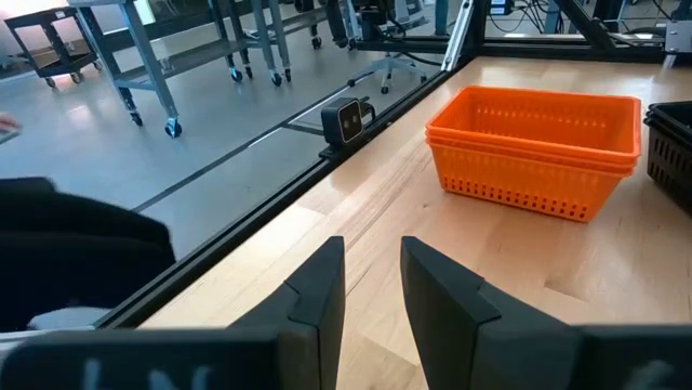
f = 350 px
(1) From the fingertips, how far forward (along the gripper axis) is the black basket at (668, 164) in centimetres? Roughly is fine. Don't use digits.
Solution: Nineteen centimetres.
(2) What about the orange basket at (558, 124), within 60 centimetres of the jaw tips? Return a boolean.
Solution: True
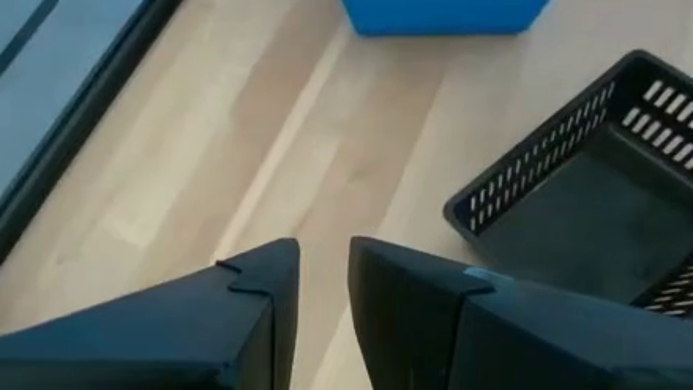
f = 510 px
(3) From the fingertips, how far forward (along the gripper axis) is the black basket at (622, 210) in centimetres? Roughly is fine. Don't use digits.
Solution: Eighteen centimetres.
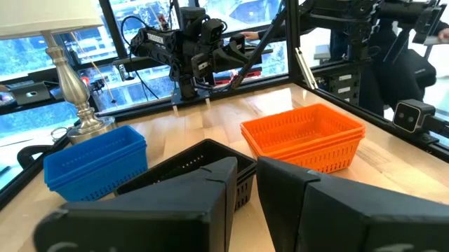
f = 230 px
(4) From the fingertips, how far forward (along the gripper axis) is the orange basket at (287, 134) in centimetres? Roughly is fine. Don't use digits.
Solution: Thirty centimetres.
